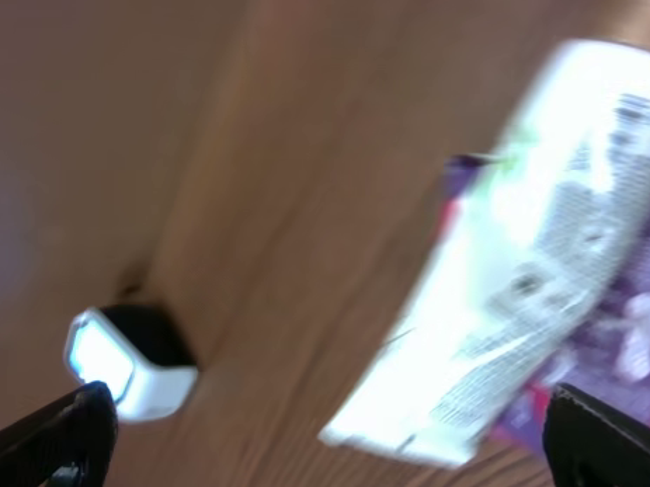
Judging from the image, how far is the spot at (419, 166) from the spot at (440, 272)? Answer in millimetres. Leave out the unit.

122

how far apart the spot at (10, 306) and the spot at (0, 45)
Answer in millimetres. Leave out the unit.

294

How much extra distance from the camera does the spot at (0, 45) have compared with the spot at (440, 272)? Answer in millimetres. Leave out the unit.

136

